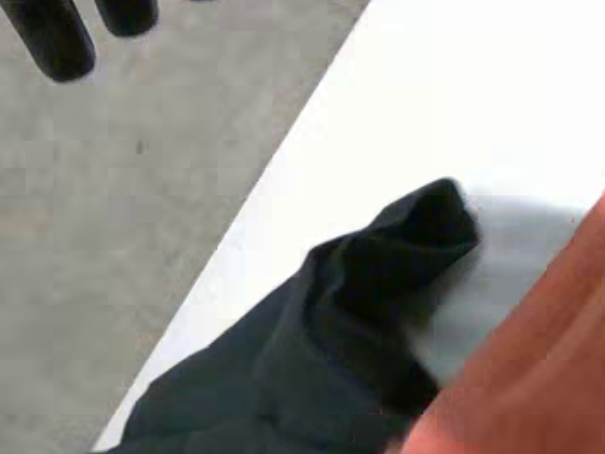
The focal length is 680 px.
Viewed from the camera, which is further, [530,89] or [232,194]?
[232,194]

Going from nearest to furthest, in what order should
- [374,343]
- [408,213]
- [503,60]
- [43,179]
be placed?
[374,343] < [408,213] < [503,60] < [43,179]

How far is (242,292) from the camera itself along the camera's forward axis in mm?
467

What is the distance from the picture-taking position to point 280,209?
0.49m

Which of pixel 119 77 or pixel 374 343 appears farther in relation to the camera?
pixel 119 77

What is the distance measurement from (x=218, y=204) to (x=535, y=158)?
1.214ft

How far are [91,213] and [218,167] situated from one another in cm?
11.2

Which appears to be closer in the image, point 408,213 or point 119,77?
point 408,213

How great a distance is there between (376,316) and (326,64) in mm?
409

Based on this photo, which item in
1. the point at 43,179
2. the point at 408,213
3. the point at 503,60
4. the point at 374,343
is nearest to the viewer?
the point at 374,343

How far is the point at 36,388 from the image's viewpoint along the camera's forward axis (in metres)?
0.57

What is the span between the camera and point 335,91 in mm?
547

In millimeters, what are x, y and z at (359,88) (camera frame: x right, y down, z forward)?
(41, -101, 489)

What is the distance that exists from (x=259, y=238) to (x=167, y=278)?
0.419 ft

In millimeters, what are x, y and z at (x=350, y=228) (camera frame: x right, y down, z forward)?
(27, 1, 369)

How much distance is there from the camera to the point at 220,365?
338mm

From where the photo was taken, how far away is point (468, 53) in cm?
36.1

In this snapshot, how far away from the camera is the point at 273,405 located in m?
0.25

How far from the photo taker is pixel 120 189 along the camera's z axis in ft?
1.85

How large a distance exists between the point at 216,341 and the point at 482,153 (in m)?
0.17

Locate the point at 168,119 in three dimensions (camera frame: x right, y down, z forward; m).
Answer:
(-0.111, -0.090, 0.569)

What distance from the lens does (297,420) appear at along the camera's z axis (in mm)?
234

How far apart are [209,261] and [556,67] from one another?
37.8cm
